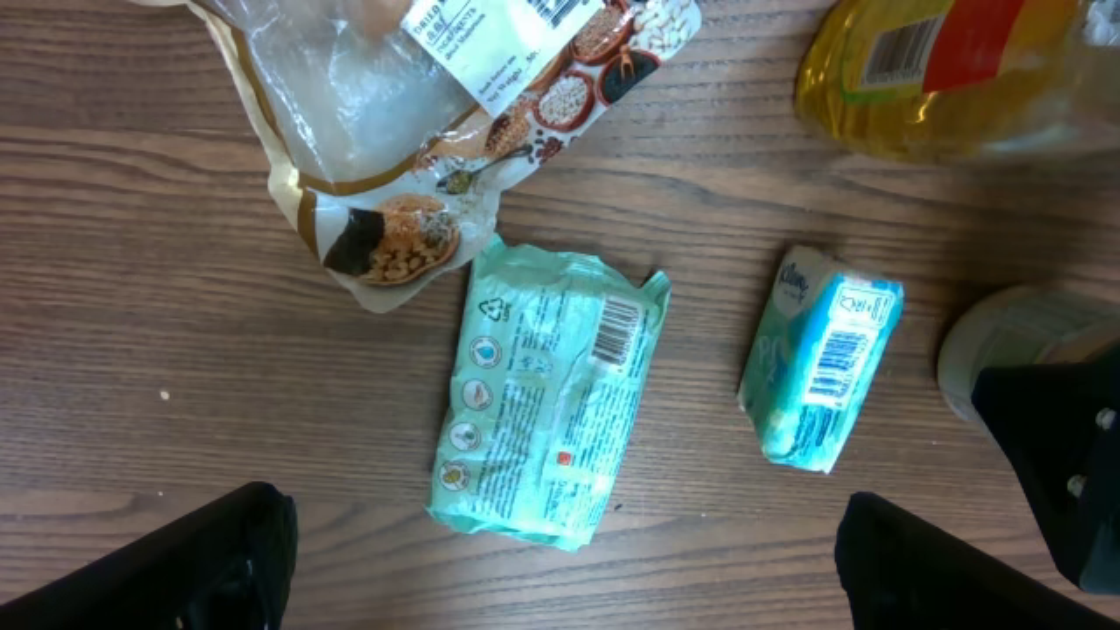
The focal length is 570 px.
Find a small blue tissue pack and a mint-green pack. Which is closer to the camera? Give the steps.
Small blue tissue pack: pixel (821, 357), depth ~ 19.5 cm
Mint-green pack: pixel (548, 412), depth ~ 22.9 cm
Compare the depths: 19.5 < 22.9
Closer: small blue tissue pack
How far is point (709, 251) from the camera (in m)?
0.233
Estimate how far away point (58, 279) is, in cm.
22.9
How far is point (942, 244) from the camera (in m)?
0.234
